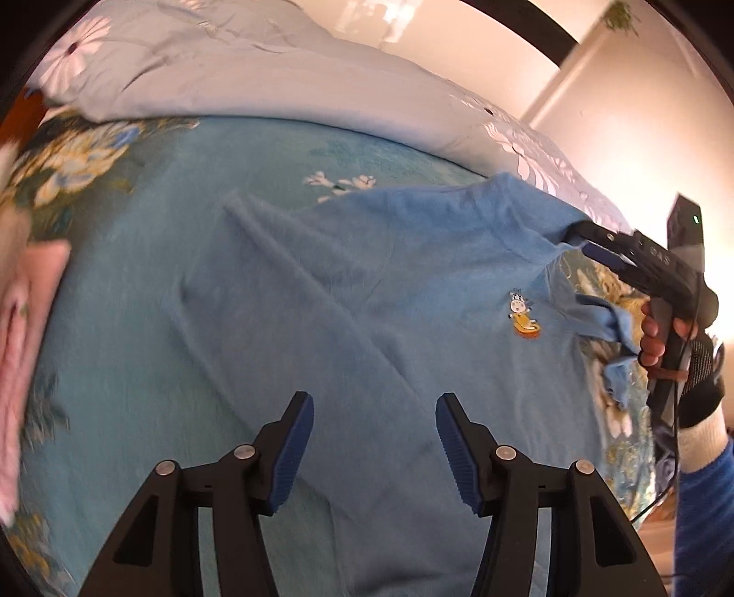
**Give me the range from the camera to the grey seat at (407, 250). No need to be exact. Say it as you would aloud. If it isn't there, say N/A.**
N/A

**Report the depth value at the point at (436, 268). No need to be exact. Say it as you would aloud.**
Twenty-four centimetres

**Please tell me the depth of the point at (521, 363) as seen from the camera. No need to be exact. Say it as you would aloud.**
Twenty-five centimetres

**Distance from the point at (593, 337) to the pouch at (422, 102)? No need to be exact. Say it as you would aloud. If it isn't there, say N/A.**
N/A

